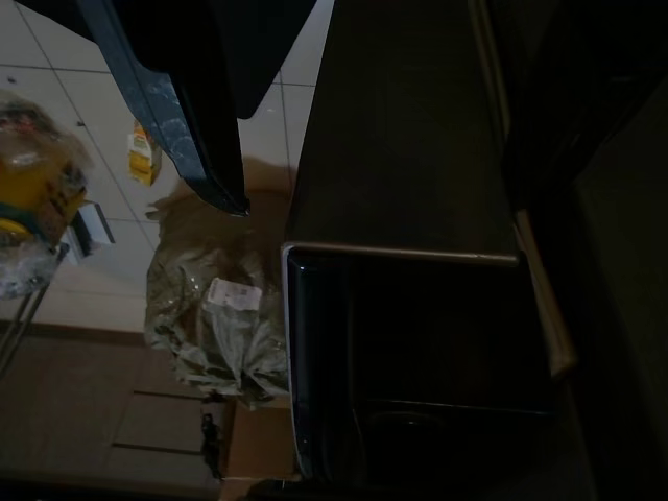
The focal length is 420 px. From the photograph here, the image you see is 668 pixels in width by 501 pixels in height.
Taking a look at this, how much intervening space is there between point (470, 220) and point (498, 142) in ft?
0.092

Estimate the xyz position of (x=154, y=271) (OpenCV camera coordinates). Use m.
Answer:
(-0.461, 0.045, 1.053)

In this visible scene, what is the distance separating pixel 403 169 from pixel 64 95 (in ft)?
3.856

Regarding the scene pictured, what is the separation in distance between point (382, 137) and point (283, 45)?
33.24 inches

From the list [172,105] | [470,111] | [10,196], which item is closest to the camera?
[172,105]

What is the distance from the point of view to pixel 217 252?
3.249ft

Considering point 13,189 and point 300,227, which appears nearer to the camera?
point 300,227

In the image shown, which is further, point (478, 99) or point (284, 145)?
point (284, 145)

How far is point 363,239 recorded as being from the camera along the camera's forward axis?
0.288ft

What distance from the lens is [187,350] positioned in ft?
3.387

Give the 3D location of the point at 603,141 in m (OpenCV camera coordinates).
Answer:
(0.049, -0.021, 0.076)

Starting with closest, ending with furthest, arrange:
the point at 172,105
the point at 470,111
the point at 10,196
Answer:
the point at 172,105 < the point at 470,111 < the point at 10,196

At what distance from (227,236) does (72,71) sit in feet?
1.661

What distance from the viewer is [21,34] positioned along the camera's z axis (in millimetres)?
885

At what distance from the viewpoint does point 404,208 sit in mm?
92

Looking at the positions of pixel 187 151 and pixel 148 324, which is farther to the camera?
pixel 148 324

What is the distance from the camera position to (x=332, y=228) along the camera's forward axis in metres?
0.090

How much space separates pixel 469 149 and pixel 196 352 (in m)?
1.042

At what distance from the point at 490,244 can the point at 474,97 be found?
0.050 metres

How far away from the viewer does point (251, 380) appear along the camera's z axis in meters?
1.121

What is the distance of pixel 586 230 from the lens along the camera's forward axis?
9.1 cm

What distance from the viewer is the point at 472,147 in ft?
0.340

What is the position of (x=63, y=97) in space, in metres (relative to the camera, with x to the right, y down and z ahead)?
(-0.662, -0.380, 0.999)
